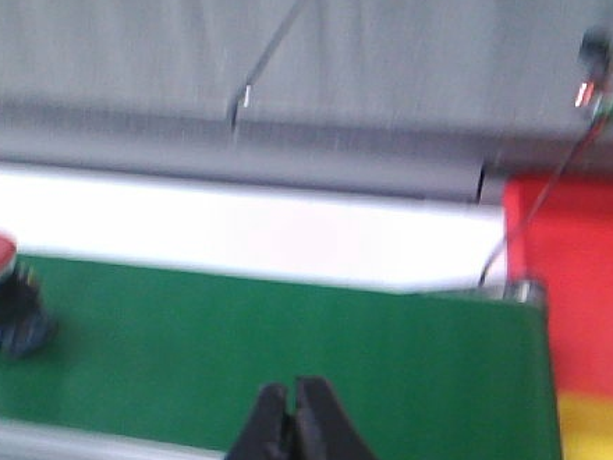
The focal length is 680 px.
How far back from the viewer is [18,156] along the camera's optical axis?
69.7cm

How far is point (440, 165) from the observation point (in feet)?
1.97

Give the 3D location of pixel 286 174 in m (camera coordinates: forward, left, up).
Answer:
(0.642, 0.019, 0.052)

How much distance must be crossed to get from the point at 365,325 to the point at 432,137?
21.7 cm

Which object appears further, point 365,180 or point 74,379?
point 365,180

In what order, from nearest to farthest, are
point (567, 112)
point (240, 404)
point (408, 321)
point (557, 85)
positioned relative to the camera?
point (240, 404) → point (408, 321) → point (567, 112) → point (557, 85)

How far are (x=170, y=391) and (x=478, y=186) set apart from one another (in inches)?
13.63

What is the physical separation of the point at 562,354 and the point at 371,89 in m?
0.28

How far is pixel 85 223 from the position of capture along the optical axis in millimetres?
618

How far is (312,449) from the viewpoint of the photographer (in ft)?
0.29

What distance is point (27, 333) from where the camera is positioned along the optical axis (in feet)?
1.34

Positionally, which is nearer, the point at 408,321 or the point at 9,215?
the point at 408,321

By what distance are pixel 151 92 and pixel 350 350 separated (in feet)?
1.13

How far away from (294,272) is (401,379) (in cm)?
19.2

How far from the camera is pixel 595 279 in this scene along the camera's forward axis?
53.7cm

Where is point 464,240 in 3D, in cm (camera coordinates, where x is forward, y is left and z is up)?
(58.5, -13.5, -0.9)

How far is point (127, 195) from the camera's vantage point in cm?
65.4

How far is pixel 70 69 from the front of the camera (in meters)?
0.68

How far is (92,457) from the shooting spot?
1.202ft

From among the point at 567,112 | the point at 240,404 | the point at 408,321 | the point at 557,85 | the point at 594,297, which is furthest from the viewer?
the point at 557,85

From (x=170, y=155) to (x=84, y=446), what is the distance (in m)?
0.34

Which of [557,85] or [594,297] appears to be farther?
[557,85]

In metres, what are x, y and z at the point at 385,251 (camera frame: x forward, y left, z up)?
(0.576, -0.066, -0.018)
